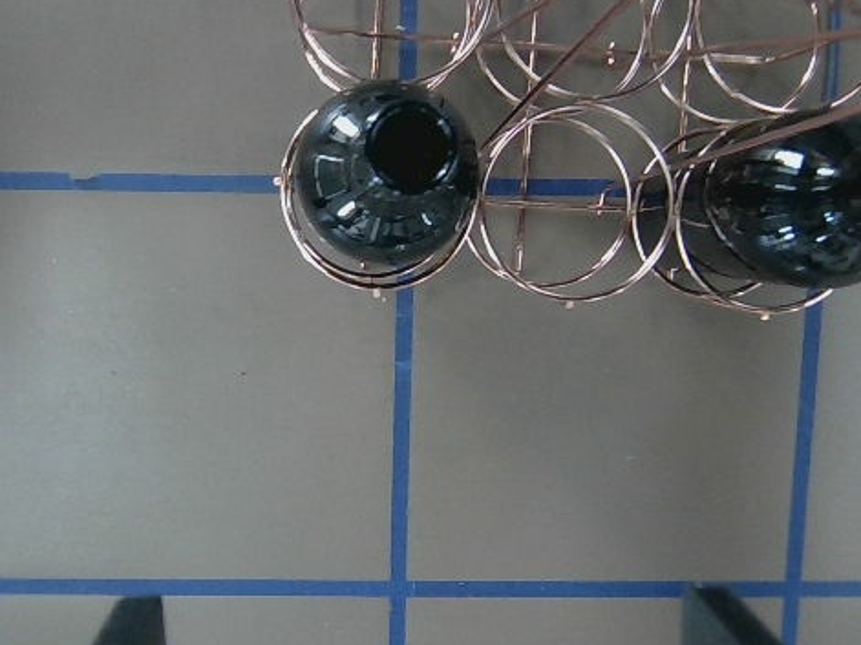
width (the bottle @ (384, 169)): 69 mm
